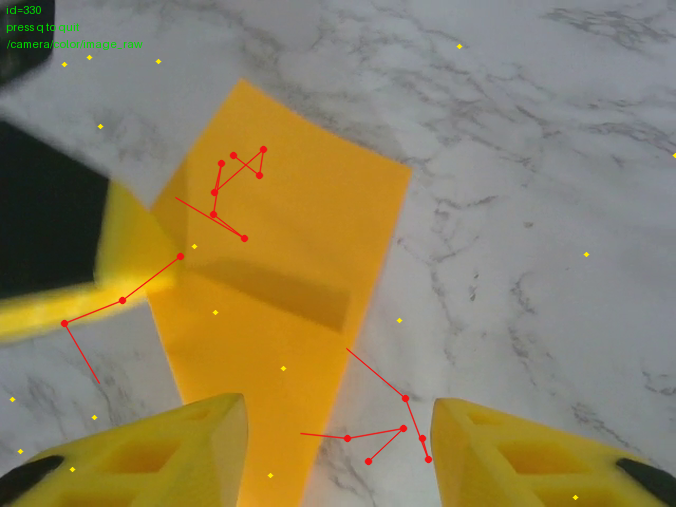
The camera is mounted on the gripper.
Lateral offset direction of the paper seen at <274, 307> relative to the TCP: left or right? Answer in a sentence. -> To line up with the paper seen at <274, 307>, the gripper must shift left.
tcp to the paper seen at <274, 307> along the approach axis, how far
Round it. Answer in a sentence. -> Ignoring sideways offset, the paper seen at <274, 307> is ahead of the fingertips along the gripper's axis by 3 inches.
